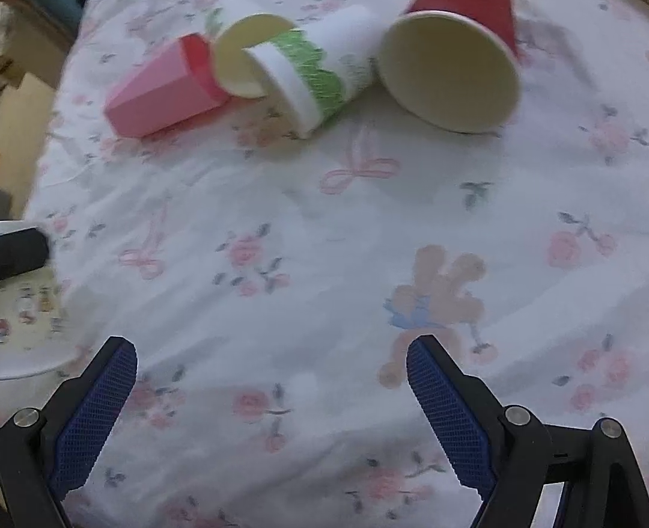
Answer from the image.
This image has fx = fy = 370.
Q: Which of the spot at pixel (147,432) and the spot at pixel (94,290) is at the greater distance from the camera?
A. the spot at pixel (147,432)
B. the spot at pixel (94,290)
A: B
Q: Which is the more faraway one, the floral sheet @ (286,261) or the spot at pixel (447,298)?
A. the spot at pixel (447,298)
B. the floral sheet @ (286,261)
A: B
Q: If I'm looking through this camera, how far away is the spot at pixel (552,80)?
A. 0.200 meters
B. 0.433 meters
A: A
Q: Which is at a greater distance from the camera, the spot at pixel (575,212) or the spot at pixel (210,75)?
A. the spot at pixel (210,75)
B. the spot at pixel (575,212)
A: A
Q: Please report the distance between the lens and the spot at pixel (481,260).
A. 0.872 meters
B. 0.192 meters
C. 0.409 meters
A: B
Q: Give me the direct distance from the spot at pixel (575,212) to the floral sheet @ (286,261).
A. 0.179 meters
B. 0.287 meters
A: A
Q: Estimate the true distance between the spot at pixel (210,75) and the spot at pixel (481,260).
A. 0.220 meters
B. 0.155 meters
A: A
